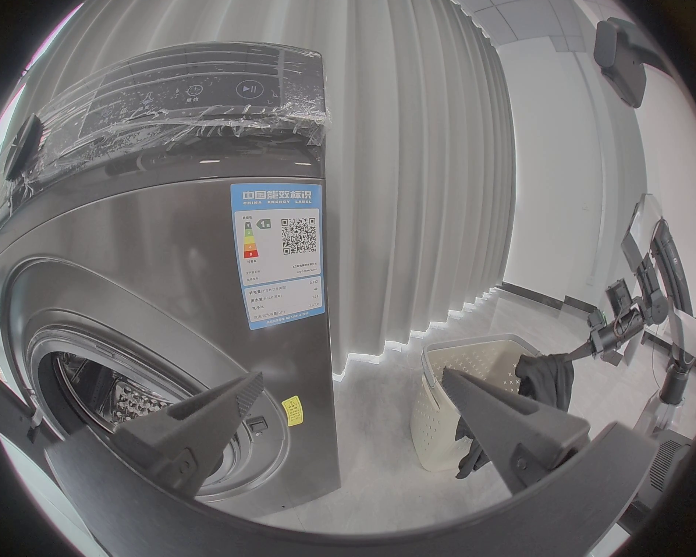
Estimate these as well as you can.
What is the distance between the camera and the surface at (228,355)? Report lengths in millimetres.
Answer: It's about 139 millimetres away.
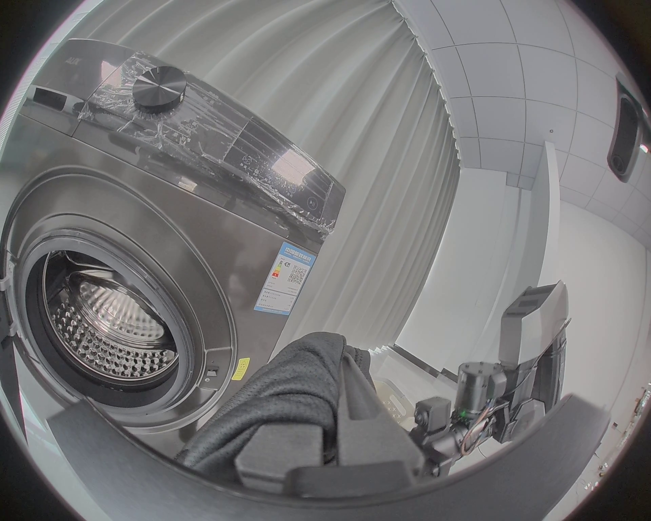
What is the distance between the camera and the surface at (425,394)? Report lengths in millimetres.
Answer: It's about 1233 millimetres away.
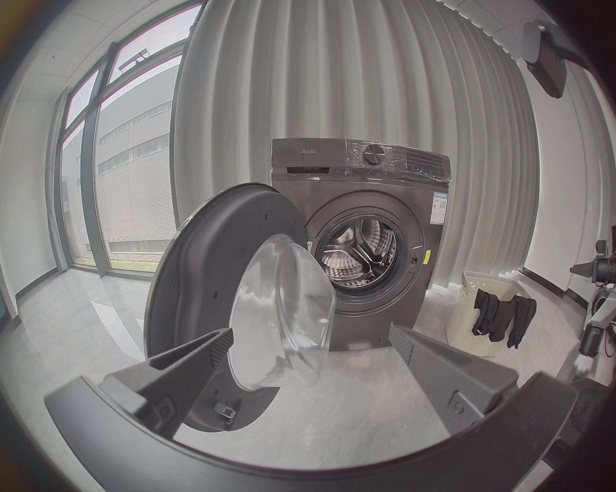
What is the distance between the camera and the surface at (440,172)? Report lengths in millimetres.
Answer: It's about 418 millimetres away.
